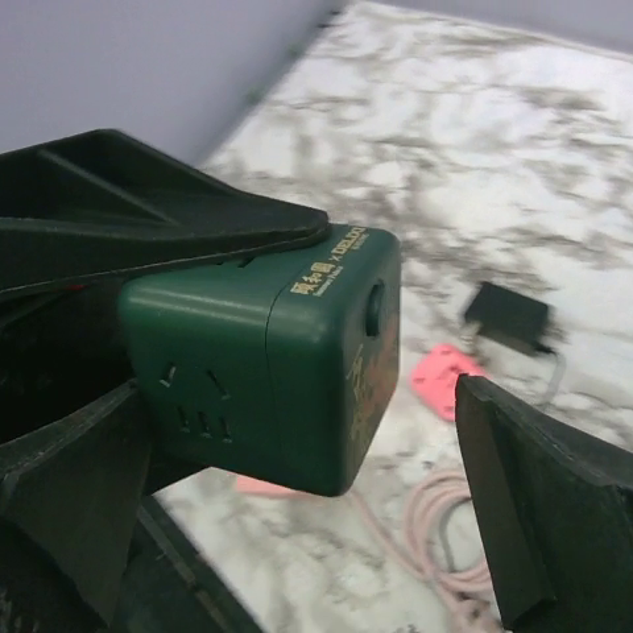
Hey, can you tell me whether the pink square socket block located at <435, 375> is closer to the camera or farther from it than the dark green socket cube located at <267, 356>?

farther

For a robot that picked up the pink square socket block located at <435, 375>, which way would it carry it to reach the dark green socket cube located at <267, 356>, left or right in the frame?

left

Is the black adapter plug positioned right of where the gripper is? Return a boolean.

true

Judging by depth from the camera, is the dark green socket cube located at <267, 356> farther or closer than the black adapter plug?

closer

